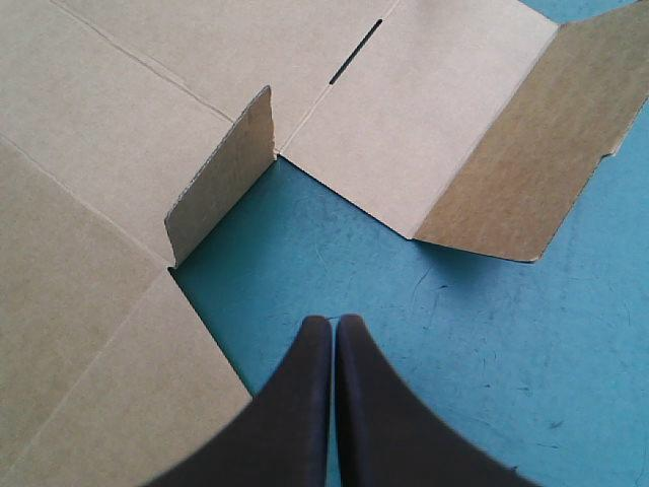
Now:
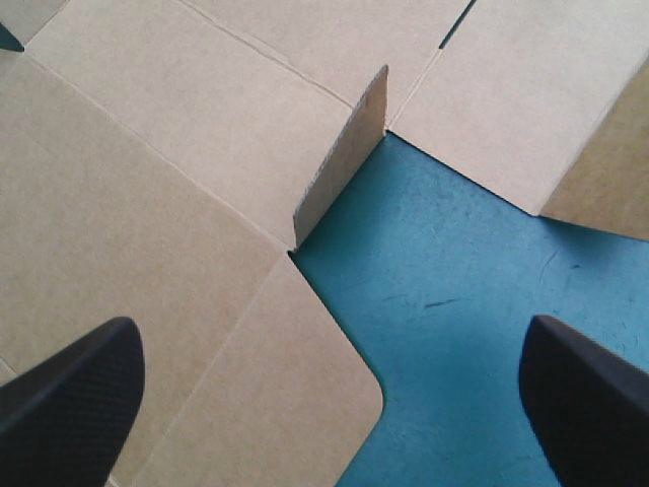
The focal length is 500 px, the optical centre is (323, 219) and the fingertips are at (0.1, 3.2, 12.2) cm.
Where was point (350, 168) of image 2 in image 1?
[237, 187]
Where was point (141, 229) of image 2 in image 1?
[9, 243]
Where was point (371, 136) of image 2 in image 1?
[259, 157]
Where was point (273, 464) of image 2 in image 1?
out of view
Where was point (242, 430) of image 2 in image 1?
[104, 456]
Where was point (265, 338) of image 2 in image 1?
[136, 358]
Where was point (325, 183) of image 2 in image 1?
[204, 194]
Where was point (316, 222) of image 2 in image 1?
[201, 239]
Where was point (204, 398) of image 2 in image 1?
[63, 422]
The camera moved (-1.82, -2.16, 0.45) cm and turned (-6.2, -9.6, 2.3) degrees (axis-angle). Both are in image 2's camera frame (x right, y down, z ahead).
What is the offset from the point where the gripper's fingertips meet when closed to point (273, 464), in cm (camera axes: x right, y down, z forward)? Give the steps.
Match in image 1: out of view, so can't triangulate
Estimated depth ≈ 29.1 cm
Right of the camera ≈ -2.9 cm
Down from the camera ≈ 14.1 cm
Offset = (right, down, depth) − fingertips = (-2.9, 14.1, 29.1) − (0.1, 3.2, 12.2) = (-3.0, 10.9, 16.9) cm
Between the fingers? no
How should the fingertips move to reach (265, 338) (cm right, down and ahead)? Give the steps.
Match in image 1: (136, 358)
Lens distortion: small
Without the rotation = (136, 358) rotated by (6.2, 9.6, -2.3) degrees = (234, 301)
Parallax in y = 301 − 338 = -37 px
Pixels from centre = 301 − 219 = 82 px
Depth = (focal length × move down − pixels from centre × move ahead) / parallax = (500 × (-2.16) − 82 × 0.45) / (-37) = (-1080 − 36.9) / (-37) = -1116.9 / (-37) = 30.2 cm
Right of the camera = (x − centre x) × depth / focal length = (265 − 323) × 30.2 / 500 = -3.5 cm
Down from the camera = (y − centre y) × depth / focal length = (338 − 219) × 30.2 / 500 = 7.2 cm
Offset = (right, down, depth) − fingertips = (-3.5, 7.2, 30.2) − (0.1, 3.2, 12.2) = (-3.6, 4.0, 18.0) cm
Between the fingers? no
